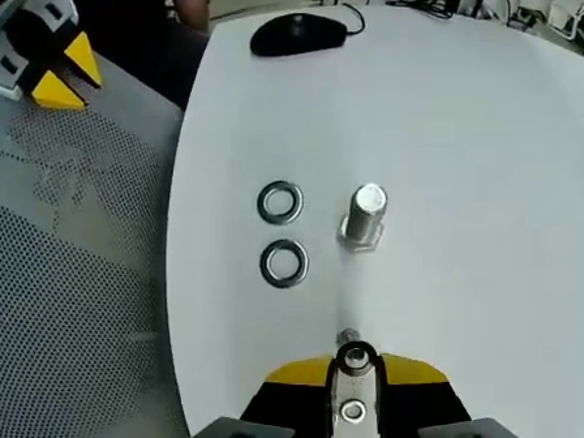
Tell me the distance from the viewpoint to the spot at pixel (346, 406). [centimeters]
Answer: 15.6cm
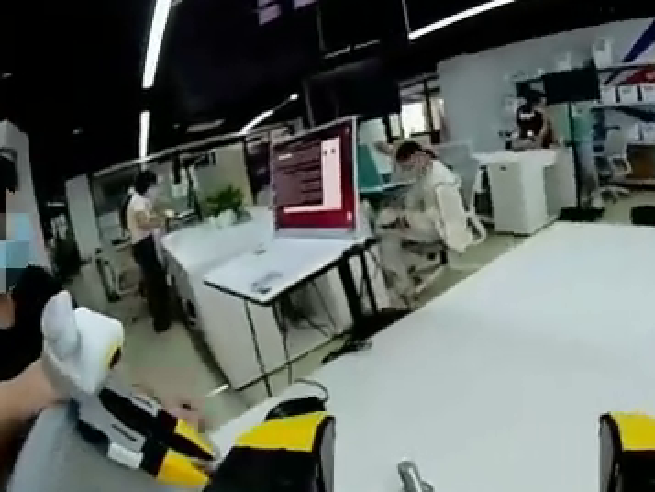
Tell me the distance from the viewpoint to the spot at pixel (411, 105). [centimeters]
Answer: 473.1cm
